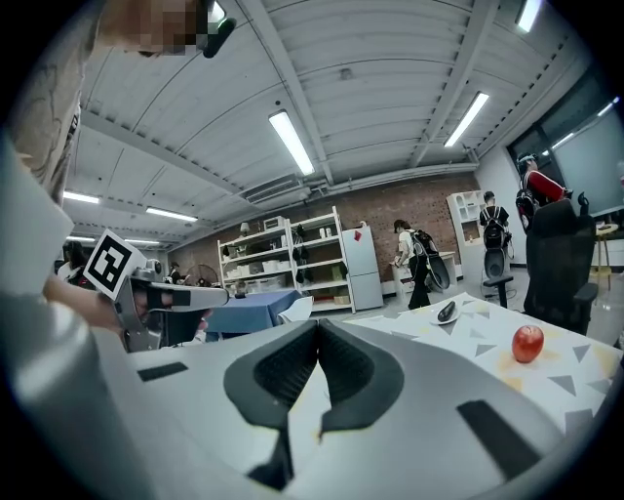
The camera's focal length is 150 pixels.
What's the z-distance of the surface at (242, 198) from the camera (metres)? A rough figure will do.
3.0 m
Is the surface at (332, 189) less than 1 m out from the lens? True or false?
False
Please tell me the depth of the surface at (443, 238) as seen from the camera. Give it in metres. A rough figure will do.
2.7 m
